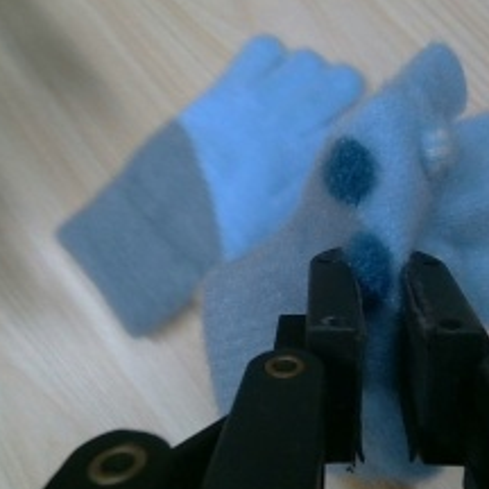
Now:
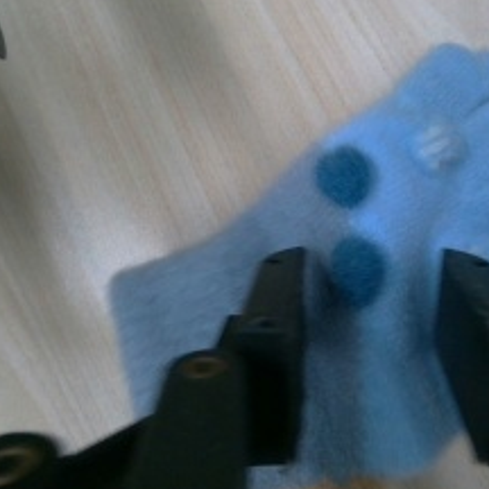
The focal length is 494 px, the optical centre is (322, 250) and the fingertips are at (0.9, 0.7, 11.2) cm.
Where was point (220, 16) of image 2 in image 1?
[88, 48]
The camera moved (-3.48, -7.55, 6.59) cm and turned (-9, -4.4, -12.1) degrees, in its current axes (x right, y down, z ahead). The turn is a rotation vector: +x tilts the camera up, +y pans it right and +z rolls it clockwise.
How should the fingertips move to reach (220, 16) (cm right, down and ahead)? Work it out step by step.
Same point in image 1: (88, 48)
Lens distortion: small
Corrected for the turn = (88, 48) rotated by (9, 4.4, 12.1) degrees = (172, -86)
Parallax in y = -86 − 16 = -102 px
Pixels from centre = -86 − 250 = -336 px
Depth = (focal length × move down − pixels from centre × move ahead) ÷ parallax = (494 × (-7.55) − (-336) × 6.59) ÷ (-102) = (-3729.7 − (-2214.24)) ÷ (-102) = -1515.46 ÷ (-102) = 14.9 cm
Right of the camera = (x − centre x) × depth ÷ focal length = (220 − 322) × 14.9 ÷ 494 = -3.1 cm
Down from the camera = (y − centre y) × depth ÷ focal length = (16 − 250) × 14.9 ÷ 494 = -7.1 cm
Offset = (right, down, depth) − fingertips = (-3.1, -7.1, 14.9) − (0.9, 0.7, 11.2) = (-4.0, -7.8, 3.7) cm
Is that point where the fingertips would close? no
